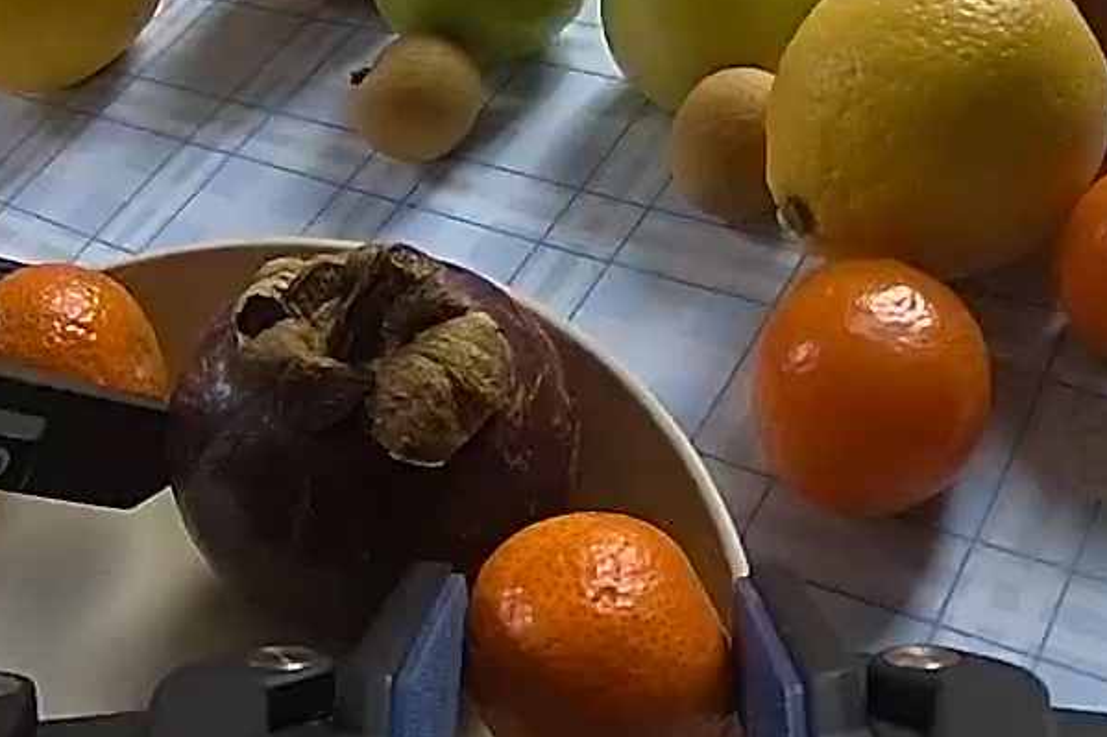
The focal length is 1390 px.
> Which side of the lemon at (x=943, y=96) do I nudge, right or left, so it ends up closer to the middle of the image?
right
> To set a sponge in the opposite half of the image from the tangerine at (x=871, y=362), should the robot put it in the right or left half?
left
